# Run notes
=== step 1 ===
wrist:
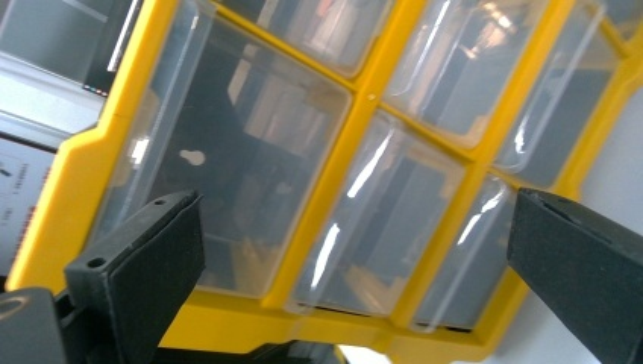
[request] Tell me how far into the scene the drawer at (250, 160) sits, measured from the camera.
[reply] 14.8 cm
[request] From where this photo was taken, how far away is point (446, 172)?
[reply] 19.9 cm
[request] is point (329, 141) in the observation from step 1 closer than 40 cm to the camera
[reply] yes
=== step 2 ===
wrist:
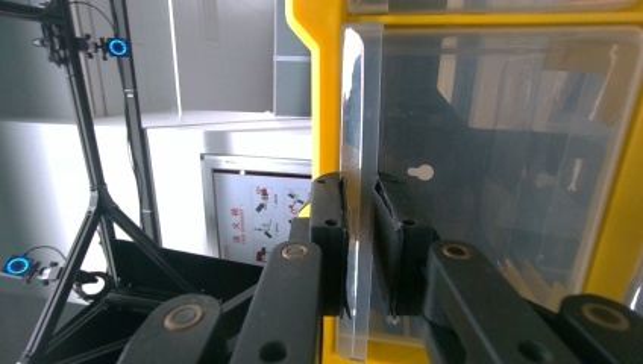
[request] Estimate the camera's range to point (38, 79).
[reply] 148.4 cm
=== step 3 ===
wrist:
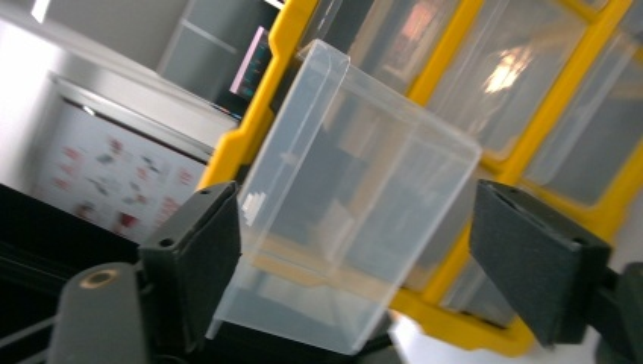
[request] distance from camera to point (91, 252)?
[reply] 108.3 cm
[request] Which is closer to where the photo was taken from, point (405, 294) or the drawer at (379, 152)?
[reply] the drawer at (379, 152)
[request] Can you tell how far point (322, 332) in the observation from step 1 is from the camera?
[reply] 18.5 cm
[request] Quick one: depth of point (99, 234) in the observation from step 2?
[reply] 126.7 cm
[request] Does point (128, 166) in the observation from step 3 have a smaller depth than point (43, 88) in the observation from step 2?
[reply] yes
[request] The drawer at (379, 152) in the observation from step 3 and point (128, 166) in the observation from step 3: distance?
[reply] 127.7 cm
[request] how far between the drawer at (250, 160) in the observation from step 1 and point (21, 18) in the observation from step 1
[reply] 165.5 cm
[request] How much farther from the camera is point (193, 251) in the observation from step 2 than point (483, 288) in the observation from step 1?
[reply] 126.0 cm
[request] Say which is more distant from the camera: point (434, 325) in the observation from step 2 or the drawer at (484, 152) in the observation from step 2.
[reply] the drawer at (484, 152) in the observation from step 2
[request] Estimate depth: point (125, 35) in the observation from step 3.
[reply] 182.7 cm
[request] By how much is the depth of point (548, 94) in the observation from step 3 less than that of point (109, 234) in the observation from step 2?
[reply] 103.4 cm
